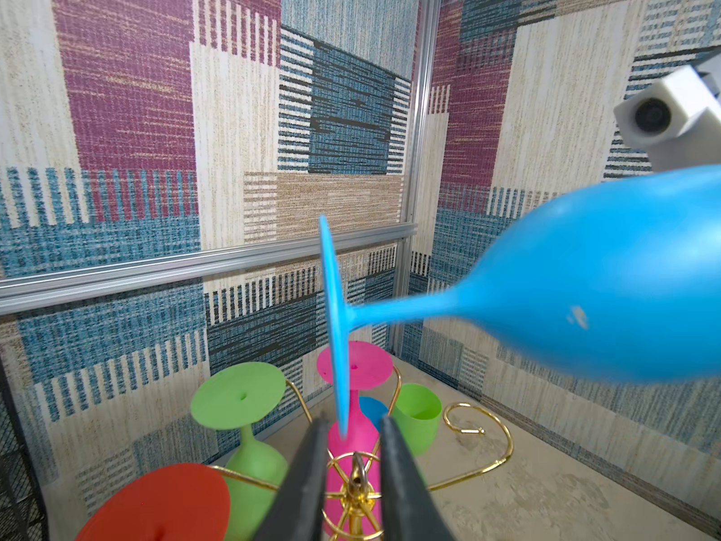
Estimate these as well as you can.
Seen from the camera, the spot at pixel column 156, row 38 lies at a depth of 0.37 meters.
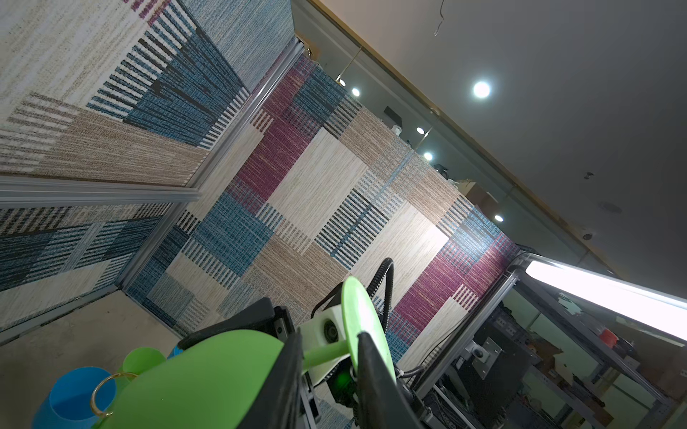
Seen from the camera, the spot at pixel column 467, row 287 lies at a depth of 0.85 meters.
